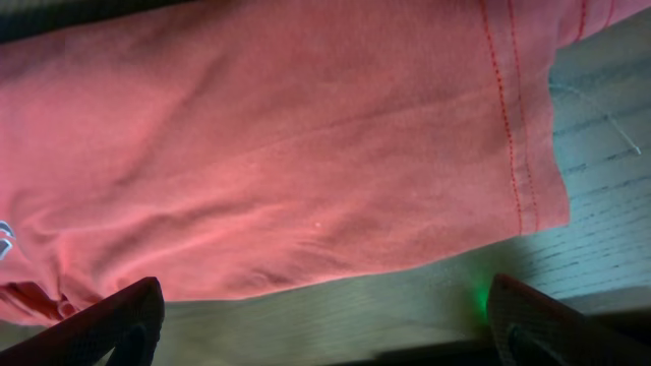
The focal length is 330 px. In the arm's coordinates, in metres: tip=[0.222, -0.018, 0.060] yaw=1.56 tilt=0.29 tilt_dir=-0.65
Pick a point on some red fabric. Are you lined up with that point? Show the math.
Red fabric: pixel (260, 147)
Spot straight below the gripper: (348, 173)
Gap right in the picture ≈ -0.039 m
Gap up in the picture ≈ 0.009 m
Picture right, in the arm's axes = (cos(yaw), sin(yaw)) = (cos(1.56), sin(1.56)) = (0.011, 1.000)
Picture up, in the arm's axes = (-sin(yaw), cos(yaw)) = (-1.000, 0.011)
Move = gap right * picture right + gap up * picture up = -0.039 * (0.011, 1.000) + 0.009 * (-1.000, 0.011) = (-0.009, -0.039) m
New position = tip + move = (0.222, -0.018) + (-0.009, -0.039) = (0.213, -0.057) m
Distance to move = sqrt((-0.009)^2 + (-0.039)^2) = 0.040 m
Lined up (within 0.02 m)? 0.040 >= 0.02, so no
